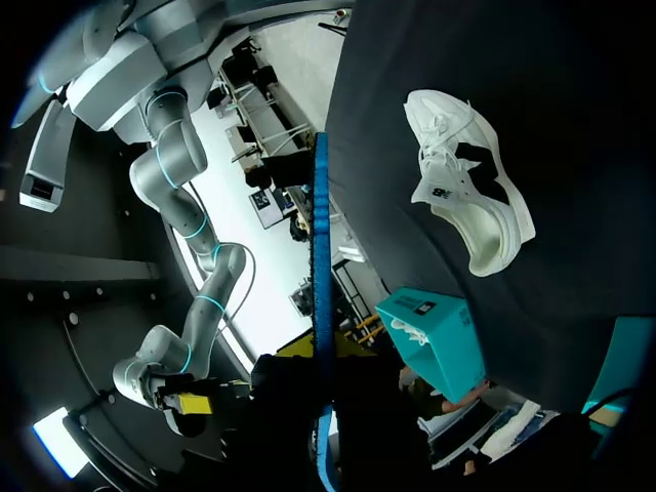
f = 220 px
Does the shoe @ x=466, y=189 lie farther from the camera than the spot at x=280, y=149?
nope
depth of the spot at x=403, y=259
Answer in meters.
0.690 m
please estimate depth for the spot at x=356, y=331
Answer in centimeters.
272.2 cm
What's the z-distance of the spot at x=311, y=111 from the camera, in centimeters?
239.9 cm
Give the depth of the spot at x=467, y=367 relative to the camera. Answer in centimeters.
43.9 cm
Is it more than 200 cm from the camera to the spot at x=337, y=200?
nope
